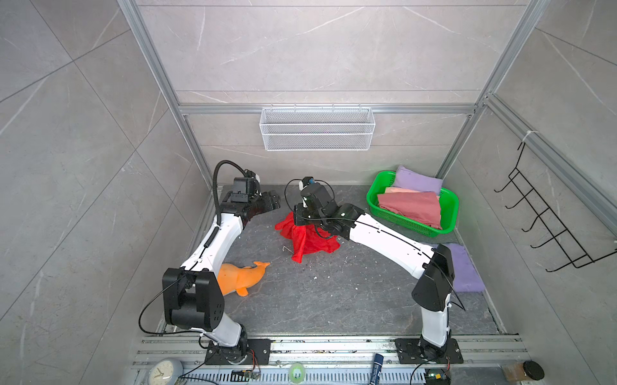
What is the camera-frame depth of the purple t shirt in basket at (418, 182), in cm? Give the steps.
Edges: (395, 174), (441, 191)
Physical span ≈ 22.4 cm
Span in the image = √((441 - 395)² + (191 - 174)²) = 49 px
Focal length ≈ 230 px
Distance = focal length × physical span / span in the image = 230 × 22.4 / 49 = 105.1 cm
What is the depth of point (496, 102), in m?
0.84
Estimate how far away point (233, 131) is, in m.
1.03
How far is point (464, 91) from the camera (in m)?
0.90
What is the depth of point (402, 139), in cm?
106.4
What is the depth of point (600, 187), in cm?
56.0
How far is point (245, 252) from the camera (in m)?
0.98
